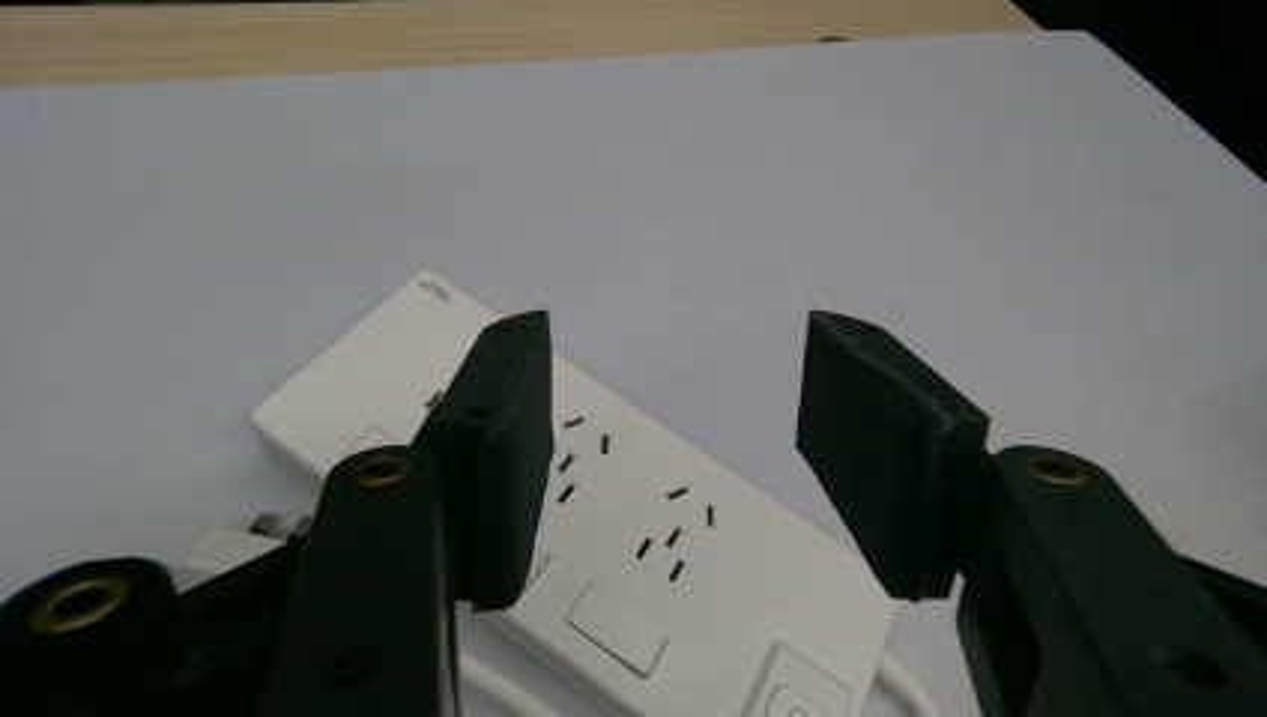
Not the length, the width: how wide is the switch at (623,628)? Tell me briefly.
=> roughly 1.6 cm
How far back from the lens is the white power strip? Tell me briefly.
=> Roughly 20.5 cm from the viewpoint.
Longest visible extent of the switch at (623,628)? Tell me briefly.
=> It comes to about 2.9 cm.
